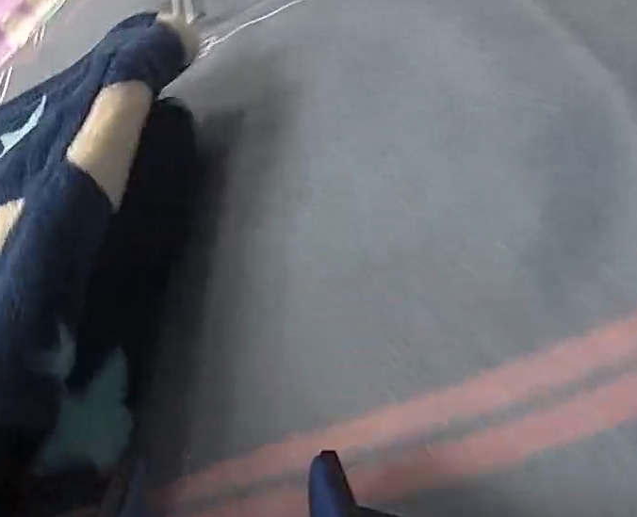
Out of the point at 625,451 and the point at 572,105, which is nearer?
the point at 625,451

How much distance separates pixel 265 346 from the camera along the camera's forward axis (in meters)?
0.146

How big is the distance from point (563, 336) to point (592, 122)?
5.7cm

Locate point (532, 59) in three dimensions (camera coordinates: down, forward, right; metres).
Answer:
(-0.058, 0.154, 0.063)

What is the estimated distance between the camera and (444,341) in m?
0.124

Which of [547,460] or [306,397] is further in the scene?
[306,397]

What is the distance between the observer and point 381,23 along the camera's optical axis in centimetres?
21.1

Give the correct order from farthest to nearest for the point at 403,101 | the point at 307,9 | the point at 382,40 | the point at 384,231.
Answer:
1. the point at 307,9
2. the point at 382,40
3. the point at 403,101
4. the point at 384,231

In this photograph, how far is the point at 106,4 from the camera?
587 millimetres

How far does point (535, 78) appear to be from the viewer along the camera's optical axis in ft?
0.489

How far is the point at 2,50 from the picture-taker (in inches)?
36.70

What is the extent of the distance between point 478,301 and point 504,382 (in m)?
0.020

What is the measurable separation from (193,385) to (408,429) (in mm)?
62

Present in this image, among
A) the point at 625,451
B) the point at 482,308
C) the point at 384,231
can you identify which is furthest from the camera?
the point at 384,231

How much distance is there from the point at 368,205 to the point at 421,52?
0.066 meters

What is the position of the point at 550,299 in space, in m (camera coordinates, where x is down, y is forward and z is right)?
(0.008, 0.117, 0.050)

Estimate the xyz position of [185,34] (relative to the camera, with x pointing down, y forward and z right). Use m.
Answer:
(-0.098, 0.232, -0.054)

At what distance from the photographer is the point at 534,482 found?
0.098 m

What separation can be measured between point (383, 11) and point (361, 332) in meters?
0.144

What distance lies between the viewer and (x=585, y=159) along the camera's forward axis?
0.420 ft

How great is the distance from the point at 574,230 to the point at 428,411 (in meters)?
0.052

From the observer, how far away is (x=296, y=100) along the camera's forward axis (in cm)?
20.2

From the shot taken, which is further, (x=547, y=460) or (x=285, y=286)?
(x=285, y=286)
